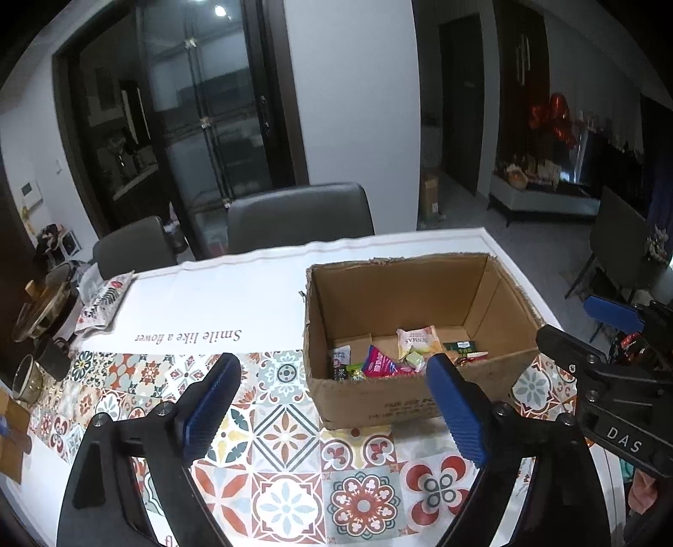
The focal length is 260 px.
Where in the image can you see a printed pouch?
(104, 298)

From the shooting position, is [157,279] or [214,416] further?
[157,279]

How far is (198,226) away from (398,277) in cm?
154.5

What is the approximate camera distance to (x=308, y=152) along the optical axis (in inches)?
44.76

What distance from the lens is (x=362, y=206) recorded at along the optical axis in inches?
24.14

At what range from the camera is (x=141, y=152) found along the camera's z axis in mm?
2116

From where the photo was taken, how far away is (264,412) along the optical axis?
31.7 cm

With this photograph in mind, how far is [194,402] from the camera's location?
0.247ft

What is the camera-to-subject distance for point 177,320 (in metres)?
0.46

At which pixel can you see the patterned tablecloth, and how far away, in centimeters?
(273, 442), 28.4 centimeters

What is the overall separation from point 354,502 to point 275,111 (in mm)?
1414

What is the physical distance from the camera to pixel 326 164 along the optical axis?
1184 millimetres

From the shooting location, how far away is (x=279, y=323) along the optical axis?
436mm

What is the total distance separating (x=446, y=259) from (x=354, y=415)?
0.675 feet

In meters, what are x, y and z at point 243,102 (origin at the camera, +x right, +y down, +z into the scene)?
(-0.450, -0.922, 1.002)

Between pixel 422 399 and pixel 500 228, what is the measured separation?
2248 millimetres

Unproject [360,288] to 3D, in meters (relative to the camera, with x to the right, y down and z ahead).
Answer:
(0.033, 0.003, 0.315)

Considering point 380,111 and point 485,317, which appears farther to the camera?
point 380,111

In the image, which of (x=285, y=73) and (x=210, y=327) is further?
(x=285, y=73)
